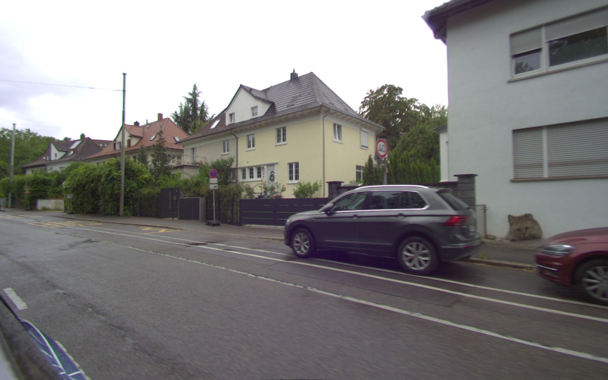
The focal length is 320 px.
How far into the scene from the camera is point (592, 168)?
8462 millimetres

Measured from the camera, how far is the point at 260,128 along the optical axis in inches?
1034

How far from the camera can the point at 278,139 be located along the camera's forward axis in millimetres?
25148

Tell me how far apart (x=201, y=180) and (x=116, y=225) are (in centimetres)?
877

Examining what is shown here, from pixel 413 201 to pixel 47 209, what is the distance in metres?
39.3

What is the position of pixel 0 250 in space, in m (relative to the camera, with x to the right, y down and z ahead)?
(-8.61, 1.72, 9.09)

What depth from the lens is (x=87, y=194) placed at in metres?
24.0

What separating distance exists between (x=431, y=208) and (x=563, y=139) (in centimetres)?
615

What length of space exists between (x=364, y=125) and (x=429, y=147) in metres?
5.40

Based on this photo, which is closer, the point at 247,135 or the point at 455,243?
the point at 455,243

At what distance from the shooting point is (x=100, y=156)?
156ft

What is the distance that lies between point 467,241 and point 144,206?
20010mm

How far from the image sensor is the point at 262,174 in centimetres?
2593

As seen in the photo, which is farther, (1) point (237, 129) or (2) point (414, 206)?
(1) point (237, 129)

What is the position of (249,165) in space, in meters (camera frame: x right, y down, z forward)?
(-4.27, -1.99, 27.07)

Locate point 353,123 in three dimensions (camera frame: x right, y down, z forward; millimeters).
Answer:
(4361, -5101, 25512)

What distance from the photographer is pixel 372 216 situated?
250 inches

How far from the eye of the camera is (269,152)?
1004 inches

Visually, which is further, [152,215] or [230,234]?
[152,215]

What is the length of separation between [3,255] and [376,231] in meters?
9.50

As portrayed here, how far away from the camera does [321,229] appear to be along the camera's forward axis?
7.05 meters

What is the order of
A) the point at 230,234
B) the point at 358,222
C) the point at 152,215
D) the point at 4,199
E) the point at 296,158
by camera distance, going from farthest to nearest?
1. the point at 4,199
2. the point at 296,158
3. the point at 152,215
4. the point at 230,234
5. the point at 358,222

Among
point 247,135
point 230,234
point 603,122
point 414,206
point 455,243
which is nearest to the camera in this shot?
point 455,243
